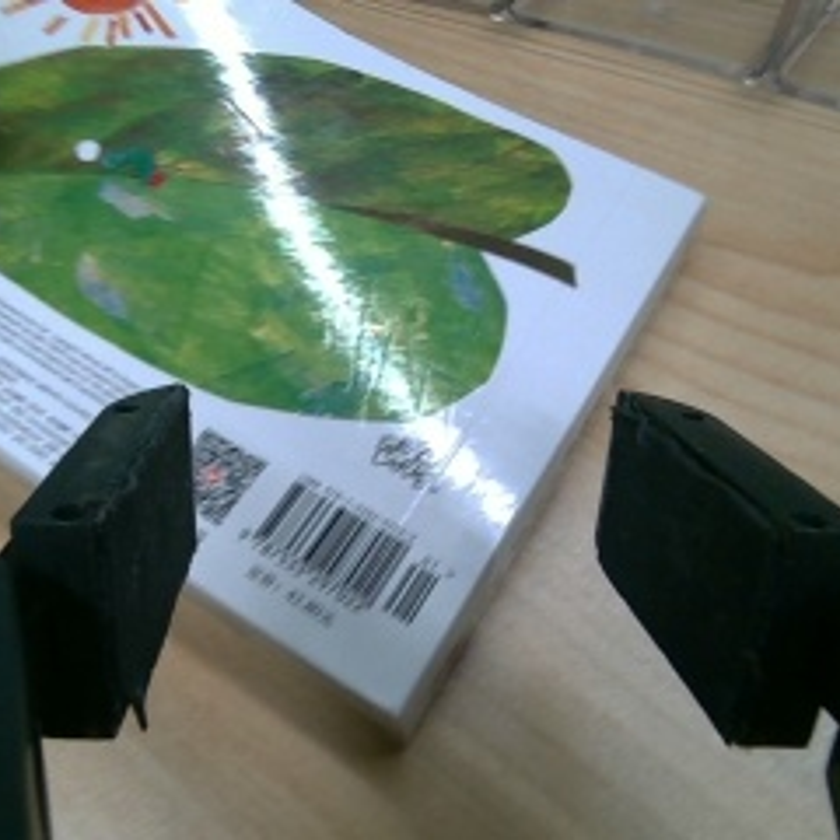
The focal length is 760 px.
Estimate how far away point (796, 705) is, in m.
0.067
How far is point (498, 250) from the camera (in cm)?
15.8
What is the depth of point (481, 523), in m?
0.130
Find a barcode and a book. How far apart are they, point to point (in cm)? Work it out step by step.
Barcode: pixel (327, 537), depth ≈ 13.0 cm
Book: pixel (267, 222), depth ≈ 16.3 cm
Offset across the image ≈ 6.4 cm
Depth offset = 16.3 − 13.0 = 3.3 cm
Distance = √(offset across the image² + depth offset²) = √(6.4² + 3.3²) = 7.2 cm
